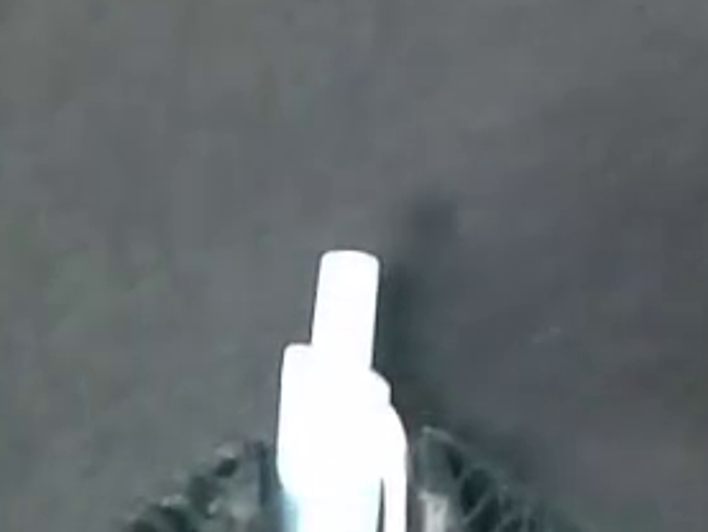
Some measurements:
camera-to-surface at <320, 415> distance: 11.9 cm
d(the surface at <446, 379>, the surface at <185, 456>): 3.4 cm
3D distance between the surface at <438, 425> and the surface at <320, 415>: 1.9 cm
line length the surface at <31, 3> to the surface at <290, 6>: 2.6 cm
